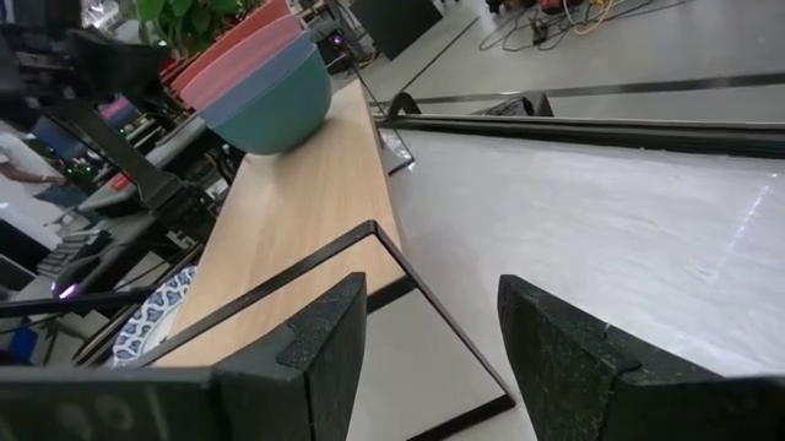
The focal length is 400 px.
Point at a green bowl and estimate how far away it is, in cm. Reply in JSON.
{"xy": [268, 128], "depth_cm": 44.5}
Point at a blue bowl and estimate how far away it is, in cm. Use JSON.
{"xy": [258, 83], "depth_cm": 41.1}
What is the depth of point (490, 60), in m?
3.073
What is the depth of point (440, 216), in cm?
52.8
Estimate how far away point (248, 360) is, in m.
0.063
